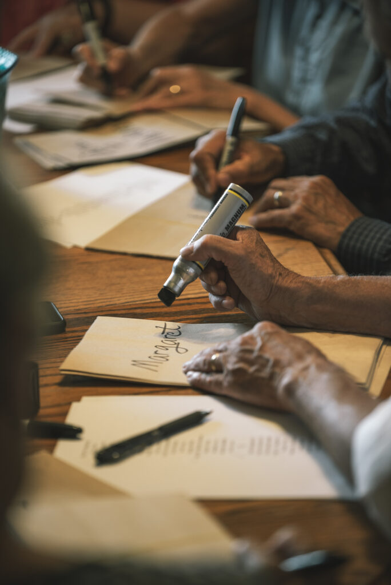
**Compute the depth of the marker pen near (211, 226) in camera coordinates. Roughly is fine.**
94 centimetres

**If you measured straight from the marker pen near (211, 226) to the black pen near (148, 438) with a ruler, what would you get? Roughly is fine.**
27 centimetres

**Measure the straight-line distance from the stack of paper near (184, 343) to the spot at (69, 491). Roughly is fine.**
24 centimetres

